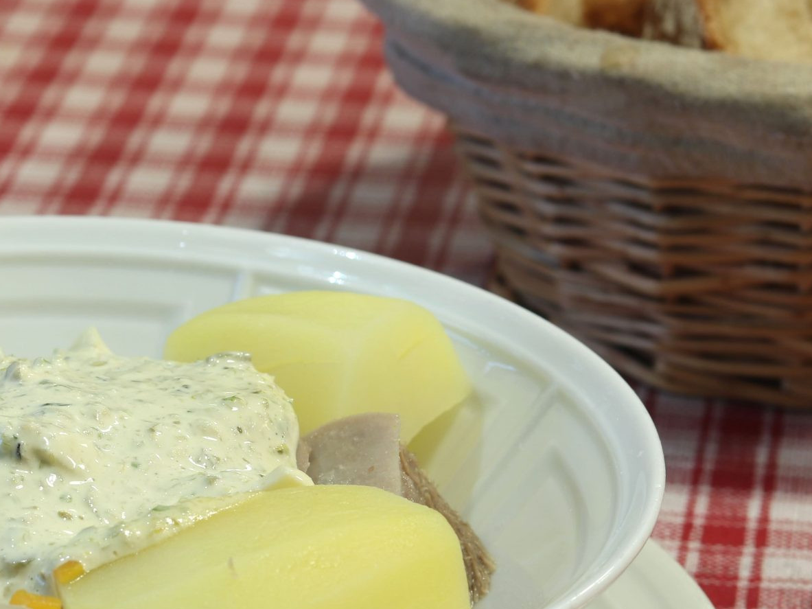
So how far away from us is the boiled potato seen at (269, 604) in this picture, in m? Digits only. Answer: 0.450
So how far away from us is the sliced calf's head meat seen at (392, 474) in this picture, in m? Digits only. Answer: 0.512
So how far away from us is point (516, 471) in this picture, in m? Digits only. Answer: 0.533
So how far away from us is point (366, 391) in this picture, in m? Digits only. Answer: 0.537
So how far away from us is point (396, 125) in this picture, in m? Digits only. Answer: 0.832
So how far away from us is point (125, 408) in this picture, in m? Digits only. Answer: 0.518
